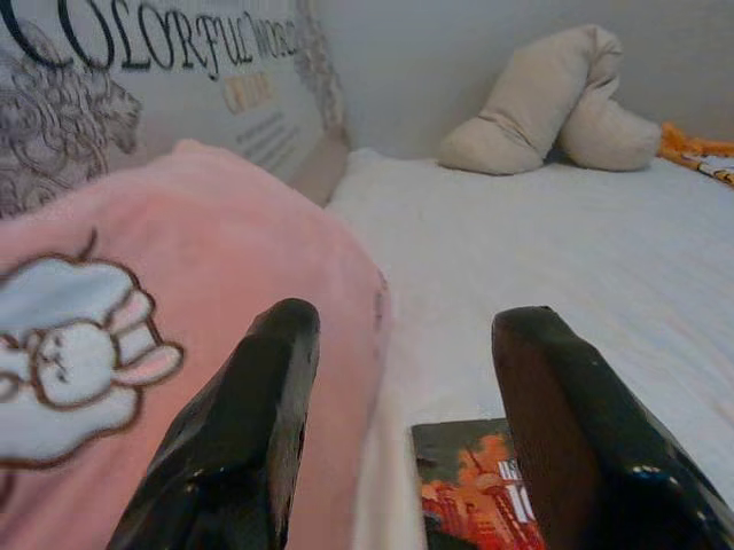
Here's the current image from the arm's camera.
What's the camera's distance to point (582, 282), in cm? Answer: About 57.6 cm
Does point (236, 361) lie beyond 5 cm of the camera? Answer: Yes
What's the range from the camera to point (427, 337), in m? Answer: About 0.468 m
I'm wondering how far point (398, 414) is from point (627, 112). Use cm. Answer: About 97.1 cm
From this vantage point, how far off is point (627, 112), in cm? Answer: About 102.1 cm
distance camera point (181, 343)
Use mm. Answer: About 197 mm
